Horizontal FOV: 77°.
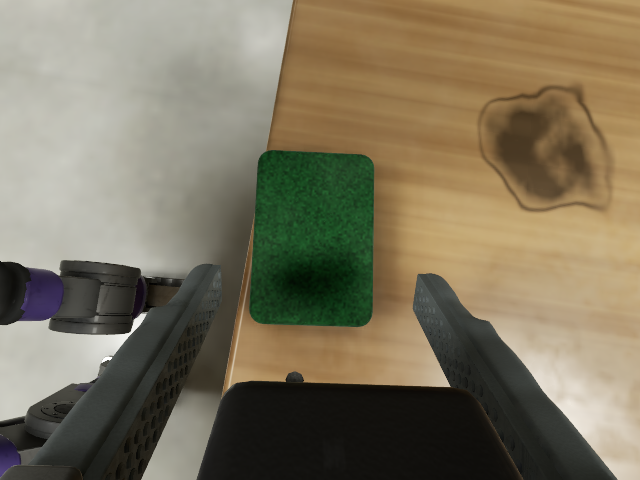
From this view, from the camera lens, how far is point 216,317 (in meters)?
0.940

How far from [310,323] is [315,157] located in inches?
3.54

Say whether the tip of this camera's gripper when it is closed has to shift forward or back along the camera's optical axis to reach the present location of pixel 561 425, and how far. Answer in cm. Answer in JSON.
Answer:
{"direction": "back", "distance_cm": 8.0}

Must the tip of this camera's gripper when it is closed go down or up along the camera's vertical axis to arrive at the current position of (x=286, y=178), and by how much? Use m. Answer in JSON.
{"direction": "up", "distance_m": 0.053}

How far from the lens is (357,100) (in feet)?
0.858

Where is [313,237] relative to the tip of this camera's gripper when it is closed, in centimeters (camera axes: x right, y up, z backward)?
(-0.3, 2.1, -4.6)

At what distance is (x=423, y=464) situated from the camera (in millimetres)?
38

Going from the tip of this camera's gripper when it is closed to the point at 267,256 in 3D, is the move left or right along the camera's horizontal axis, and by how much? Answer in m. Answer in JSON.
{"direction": "left", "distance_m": 0.027}

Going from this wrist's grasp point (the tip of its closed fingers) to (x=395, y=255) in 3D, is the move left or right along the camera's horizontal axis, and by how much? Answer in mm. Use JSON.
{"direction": "right", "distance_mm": 47}

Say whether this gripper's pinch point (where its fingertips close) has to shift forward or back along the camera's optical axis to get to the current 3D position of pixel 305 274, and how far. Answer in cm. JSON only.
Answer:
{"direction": "forward", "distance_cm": 4.3}

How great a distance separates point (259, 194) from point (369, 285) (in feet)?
0.251

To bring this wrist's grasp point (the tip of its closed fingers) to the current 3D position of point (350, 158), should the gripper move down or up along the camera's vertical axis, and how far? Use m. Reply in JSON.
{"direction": "up", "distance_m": 0.065}

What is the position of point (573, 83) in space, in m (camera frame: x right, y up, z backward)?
(0.172, 0.106, -0.271)

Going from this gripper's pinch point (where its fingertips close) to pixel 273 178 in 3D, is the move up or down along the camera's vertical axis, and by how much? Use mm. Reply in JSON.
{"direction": "up", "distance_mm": 53}

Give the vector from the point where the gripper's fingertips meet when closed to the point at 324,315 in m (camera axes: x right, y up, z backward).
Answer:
(0.003, -0.019, -0.040)

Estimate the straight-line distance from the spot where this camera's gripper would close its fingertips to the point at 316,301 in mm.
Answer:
43

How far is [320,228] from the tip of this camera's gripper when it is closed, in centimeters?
5.4

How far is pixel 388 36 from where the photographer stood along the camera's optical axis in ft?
0.885

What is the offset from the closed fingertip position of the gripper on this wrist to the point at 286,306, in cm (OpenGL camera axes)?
(-1.7, -1.5, -4.0)

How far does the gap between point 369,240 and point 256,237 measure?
60mm
